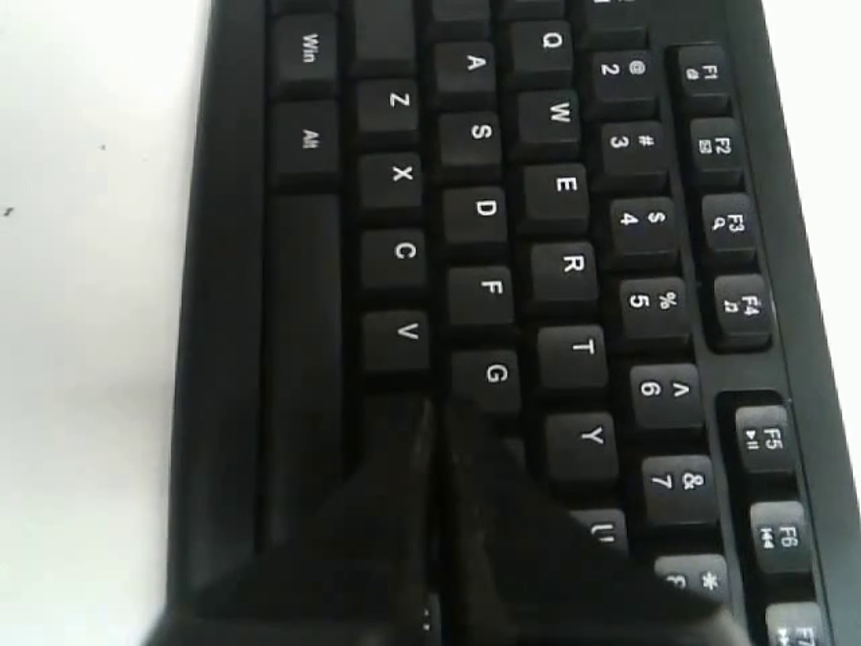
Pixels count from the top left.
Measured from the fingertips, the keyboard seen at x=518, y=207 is 0.064 m away.
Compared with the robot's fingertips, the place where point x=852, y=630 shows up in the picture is lower.
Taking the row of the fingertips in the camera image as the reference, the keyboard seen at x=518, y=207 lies above it.
